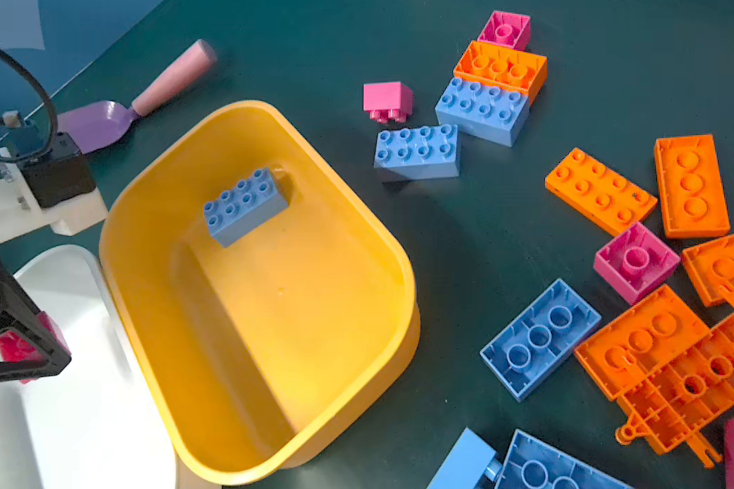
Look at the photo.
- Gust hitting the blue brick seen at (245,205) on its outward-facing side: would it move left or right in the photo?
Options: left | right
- right
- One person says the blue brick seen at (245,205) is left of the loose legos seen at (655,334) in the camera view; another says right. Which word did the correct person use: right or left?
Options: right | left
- left
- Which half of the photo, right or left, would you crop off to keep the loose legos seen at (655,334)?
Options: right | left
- left
